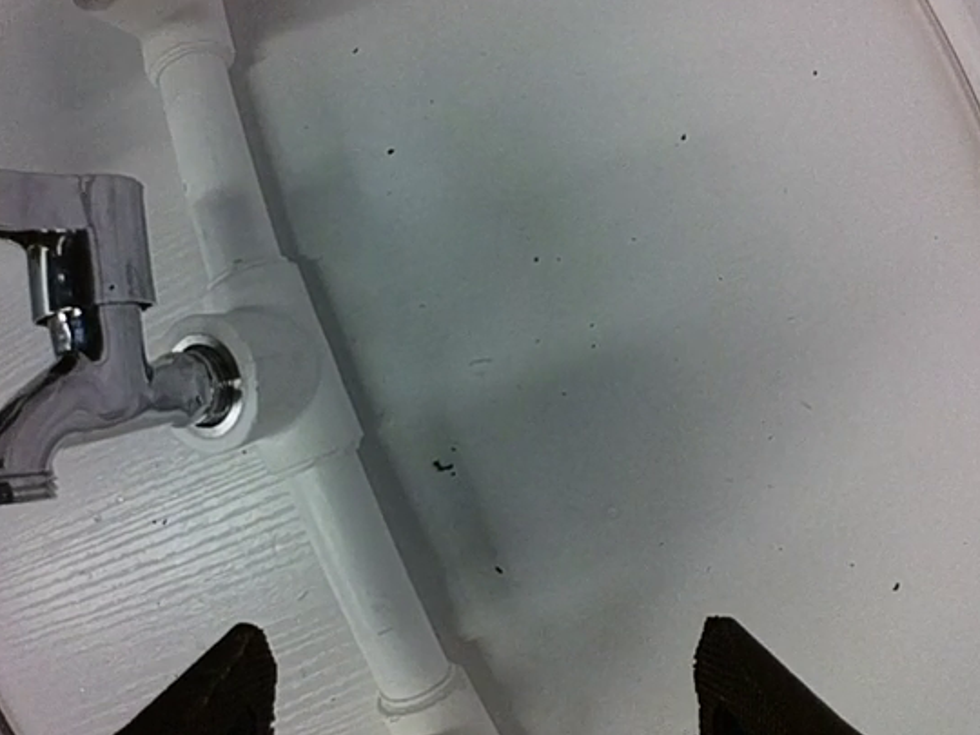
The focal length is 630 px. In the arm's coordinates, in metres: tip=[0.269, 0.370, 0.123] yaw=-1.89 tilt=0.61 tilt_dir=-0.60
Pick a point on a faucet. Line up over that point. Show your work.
Faucet: pixel (73, 376)
Where the gripper would land: (426, 526)
Error right in the picture ≈ -0.083 m
Error up in the picture ≈ 0.046 m
Picture right, in the arm's axes = (cos(yaw), sin(yaw)) = (cos(-1.89), sin(-1.89)) = (-0.314, -0.949)
Picture up, in the arm's axes = (-sin(yaw), cos(yaw)) = (0.949, -0.314)
Move = error right × picture right + error up × picture up = -0.083 × (-0.314, -0.949) + 0.046 × (0.949, -0.314) = (0.070, 0.064) m
New position = tip + move = (0.269, 0.370) + (0.070, 0.064) = (0.339, 0.434) m
Length of the move = √(0.070² + 0.064²) = 0.095 m
Lined up already (within 0.02 m)? 0.095 ≥ 0.02, so no
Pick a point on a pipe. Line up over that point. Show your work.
Pipe: pixel (209, 142)
Where the gripper would land: (426, 526)
Error right in the picture ≈ -0.078 m
Error up in the picture ≈ 0.129 m
Picture right, in the arm's axes = (cos(yaw), sin(yaw)) = (cos(-1.89), sin(-1.89)) = (-0.314, -0.949)
Picture up, in the arm's axes = (-sin(yaw), cos(yaw)) = (0.949, -0.314)
Move = error right × picture right + error up × picture up = -0.078 × (-0.314, -0.949) + 0.129 × (0.949, -0.314) = (0.147, 0.034) m
New position = tip + move = (0.269, 0.370) + (0.147, 0.034) = (0.416, 0.404) m
Length of the move = √(0.147² + 0.034²) = 0.151 m
Lined up already (within 0.02 m)? 0.151 ≥ 0.02, so no
